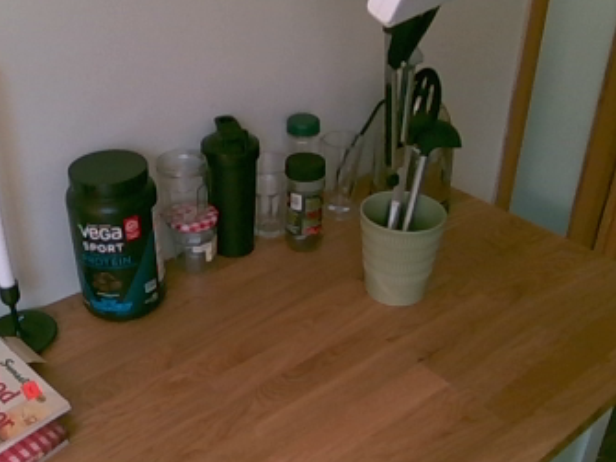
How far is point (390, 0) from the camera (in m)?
0.771
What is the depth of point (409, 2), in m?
0.785
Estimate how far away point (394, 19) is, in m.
0.789
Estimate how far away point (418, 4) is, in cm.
80.3
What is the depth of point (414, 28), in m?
0.861
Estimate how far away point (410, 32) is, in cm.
86.6
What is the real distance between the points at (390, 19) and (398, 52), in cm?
12.1
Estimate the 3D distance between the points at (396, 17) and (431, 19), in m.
0.107
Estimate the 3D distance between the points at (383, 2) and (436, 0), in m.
0.088
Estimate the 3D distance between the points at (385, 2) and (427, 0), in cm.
6.6
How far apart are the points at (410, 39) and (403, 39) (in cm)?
0.9
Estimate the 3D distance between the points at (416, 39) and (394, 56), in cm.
3.4
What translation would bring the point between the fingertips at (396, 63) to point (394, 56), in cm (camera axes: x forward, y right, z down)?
-1.6, -0.6, -0.6
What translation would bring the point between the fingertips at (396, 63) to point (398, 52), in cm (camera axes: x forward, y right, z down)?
-2.4, -0.3, -0.8
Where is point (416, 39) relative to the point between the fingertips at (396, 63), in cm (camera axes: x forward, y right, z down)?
-3.7, 1.6, -2.1
